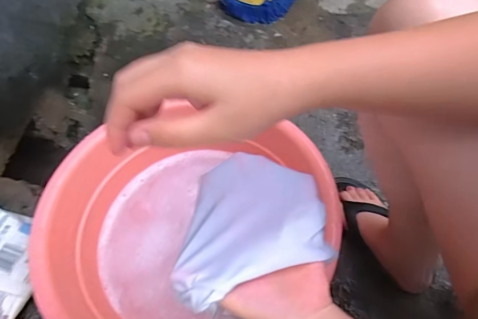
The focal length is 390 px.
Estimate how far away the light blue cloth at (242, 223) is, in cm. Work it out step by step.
Opposite edges: (171, 274), (324, 209)
Physical size ≈ 15.0 cm
Size in pixels = √((324 − 171)² + (274 − 209)²) = 166 px
Distance from the camera = focal length × physical size ÷ size in pixels = 390 × 15.0 ÷ 166 = 35.2 cm
